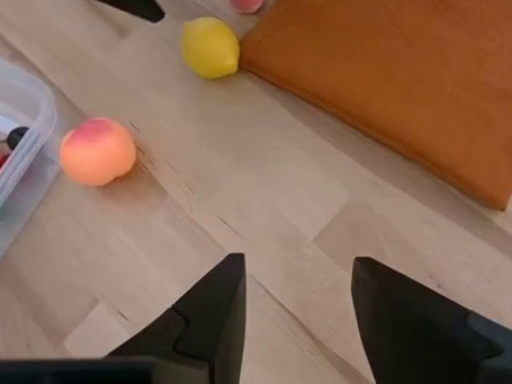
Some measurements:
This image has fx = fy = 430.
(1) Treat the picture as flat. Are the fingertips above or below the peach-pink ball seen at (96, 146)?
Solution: In the picture, the fingertips are below the peach-pink ball seen at (96, 146).
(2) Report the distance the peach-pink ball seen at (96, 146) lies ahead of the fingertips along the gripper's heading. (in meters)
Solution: Roughly 0.201 m.
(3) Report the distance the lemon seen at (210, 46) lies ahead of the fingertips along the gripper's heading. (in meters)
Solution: Roughly 0.245 m.
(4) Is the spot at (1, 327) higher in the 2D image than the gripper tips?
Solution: No.
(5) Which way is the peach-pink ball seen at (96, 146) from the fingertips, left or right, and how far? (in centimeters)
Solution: It comes to 12.4 cm to the left.
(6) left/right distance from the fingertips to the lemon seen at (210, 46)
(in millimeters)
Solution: Best guess: 45 mm to the left.
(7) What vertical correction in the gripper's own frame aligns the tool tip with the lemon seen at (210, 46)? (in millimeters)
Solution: The gripper should go 53 mm up.
